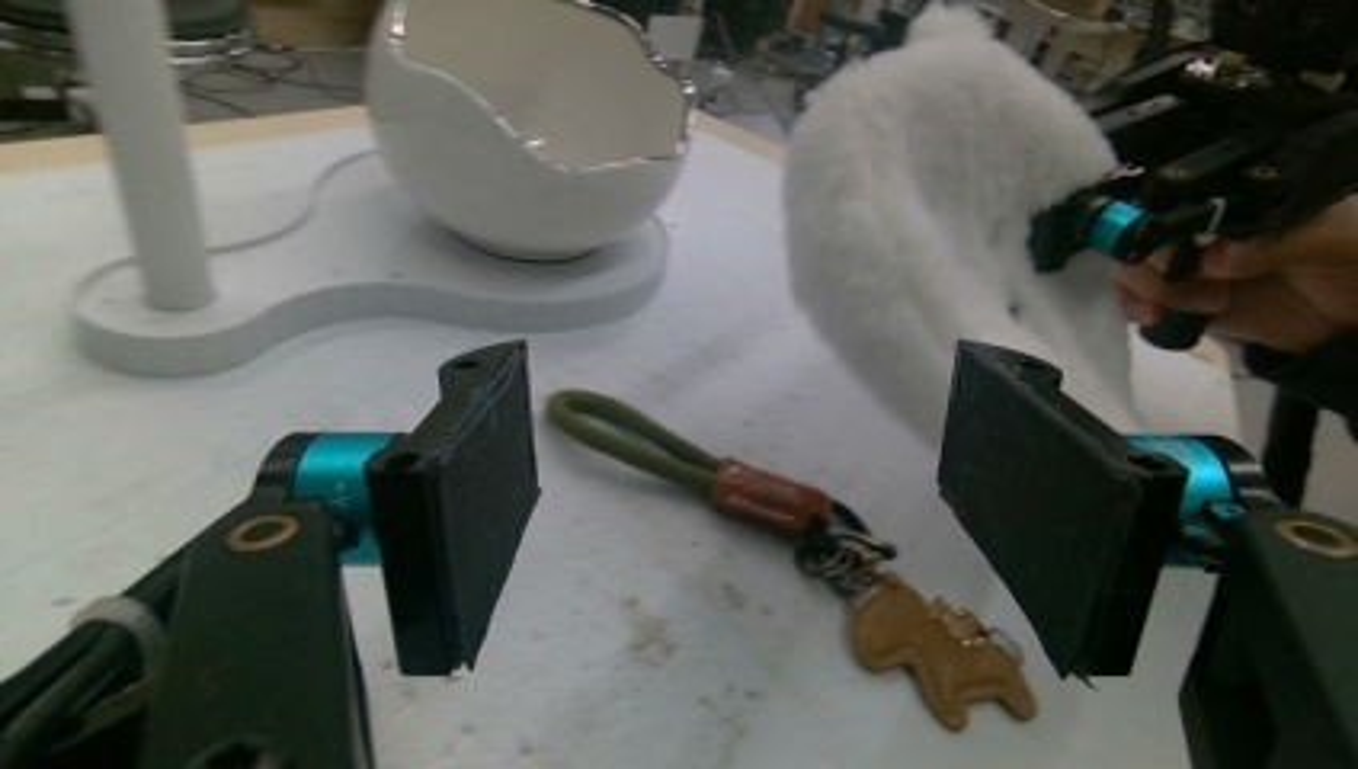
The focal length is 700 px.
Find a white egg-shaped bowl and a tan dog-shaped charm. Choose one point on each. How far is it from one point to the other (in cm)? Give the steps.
White egg-shaped bowl: pixel (530, 110), depth ≈ 34.9 cm
Tan dog-shaped charm: pixel (917, 636), depth ≈ 20.4 cm
Difference across the image ≈ 25.7 cm
Depth difference = 34.9 - 20.4 = 14.5 cm
Straight-line distance = √(difference across the image² + depth difference²) = √(25.7² + 14.5²) = 29.5 cm
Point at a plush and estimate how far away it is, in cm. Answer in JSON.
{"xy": [940, 145], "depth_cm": 19.0}
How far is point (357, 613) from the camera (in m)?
0.177
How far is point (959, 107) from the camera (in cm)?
18.8
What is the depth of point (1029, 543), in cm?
8.6
